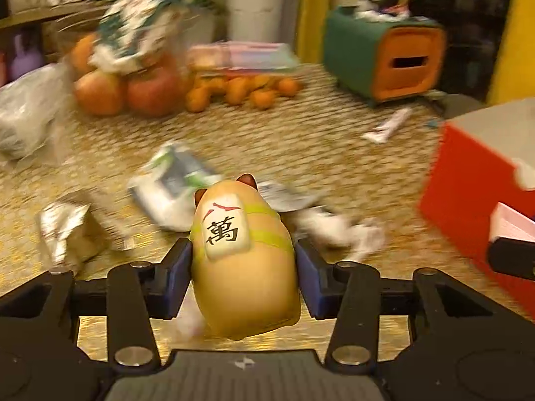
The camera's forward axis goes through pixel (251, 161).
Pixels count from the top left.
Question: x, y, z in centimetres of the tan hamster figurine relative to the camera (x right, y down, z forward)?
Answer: (0.0, 3.1, 12.6)

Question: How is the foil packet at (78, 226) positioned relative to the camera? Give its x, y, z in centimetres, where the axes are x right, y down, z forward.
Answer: (-13.7, 5.8, 28.4)

